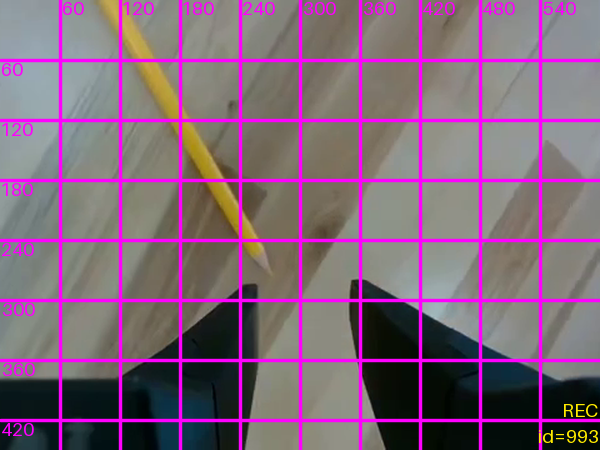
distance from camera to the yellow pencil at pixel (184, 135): 7 inches.
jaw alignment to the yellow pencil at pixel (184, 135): Left by 2 inches / up by 1 inch.
